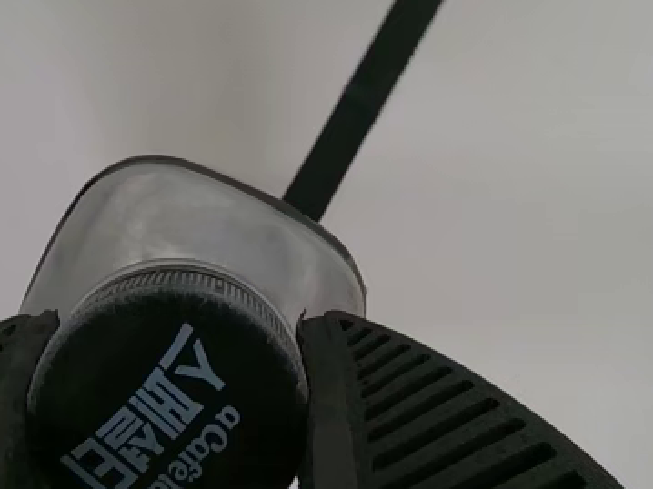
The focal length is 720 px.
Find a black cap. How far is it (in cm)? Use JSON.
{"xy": [166, 404], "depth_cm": 9.6}
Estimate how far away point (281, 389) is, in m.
0.095
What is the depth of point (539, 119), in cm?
31.8
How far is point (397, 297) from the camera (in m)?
0.315
